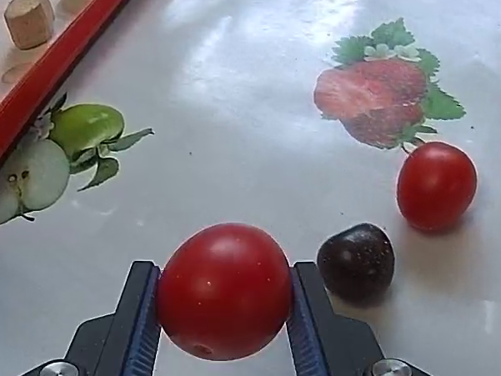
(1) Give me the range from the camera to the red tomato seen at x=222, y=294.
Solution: 10.2 cm from the camera.
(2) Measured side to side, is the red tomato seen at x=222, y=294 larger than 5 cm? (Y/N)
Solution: N
